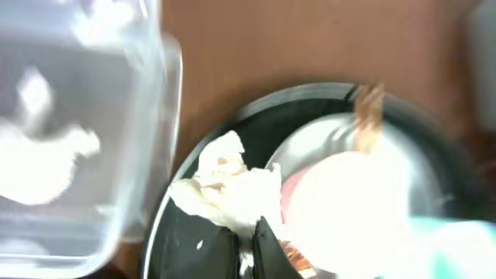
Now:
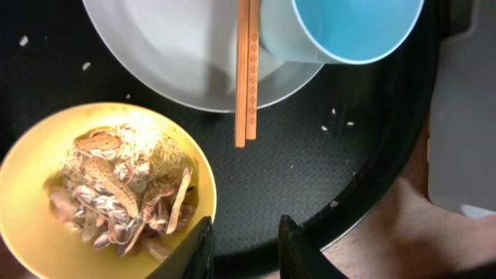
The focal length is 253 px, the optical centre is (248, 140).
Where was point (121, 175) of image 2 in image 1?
out of view
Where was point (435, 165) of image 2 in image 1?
out of view
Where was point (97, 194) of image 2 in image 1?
out of view
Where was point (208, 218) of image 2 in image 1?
on the gripper
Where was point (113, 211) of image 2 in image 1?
out of view
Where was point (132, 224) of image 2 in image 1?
out of view
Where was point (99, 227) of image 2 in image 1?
out of view
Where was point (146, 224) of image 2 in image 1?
out of view
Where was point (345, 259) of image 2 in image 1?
out of view
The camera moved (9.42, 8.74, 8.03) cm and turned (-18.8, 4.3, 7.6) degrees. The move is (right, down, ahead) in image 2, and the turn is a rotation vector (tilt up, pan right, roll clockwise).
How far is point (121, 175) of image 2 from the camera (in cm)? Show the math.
In image 1: out of view, so can't triangulate
Depth by eye ~ 17.3 cm
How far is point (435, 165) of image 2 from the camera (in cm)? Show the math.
In image 1: out of view, so can't triangulate
Depth by eye ~ 25.0 cm
